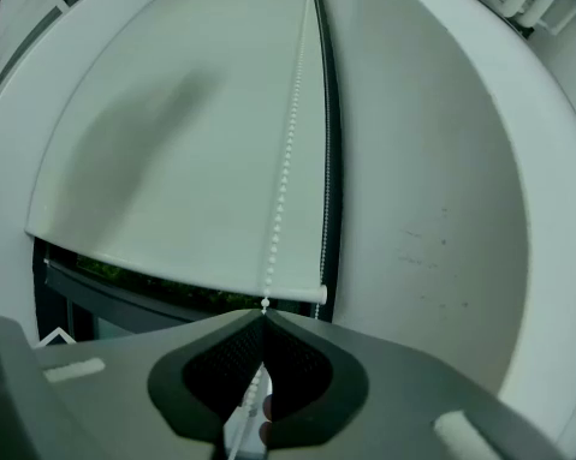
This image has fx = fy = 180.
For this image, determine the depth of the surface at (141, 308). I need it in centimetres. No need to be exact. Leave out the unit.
27
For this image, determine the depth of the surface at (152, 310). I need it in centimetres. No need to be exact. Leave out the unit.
27
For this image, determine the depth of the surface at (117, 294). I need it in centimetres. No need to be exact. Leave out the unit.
26
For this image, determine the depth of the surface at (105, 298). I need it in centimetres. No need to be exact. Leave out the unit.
26
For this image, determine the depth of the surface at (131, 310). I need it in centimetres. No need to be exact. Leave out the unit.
27
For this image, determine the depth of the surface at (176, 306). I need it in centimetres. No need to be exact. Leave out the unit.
27
